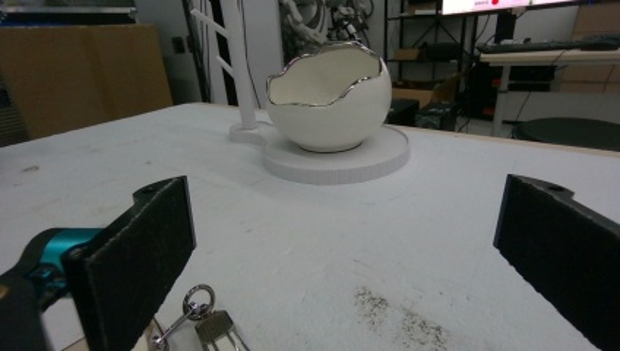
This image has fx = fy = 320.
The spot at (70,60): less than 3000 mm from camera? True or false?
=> True.
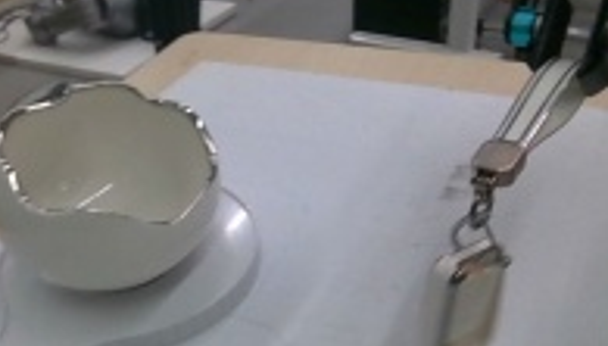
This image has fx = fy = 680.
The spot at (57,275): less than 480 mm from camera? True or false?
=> True.
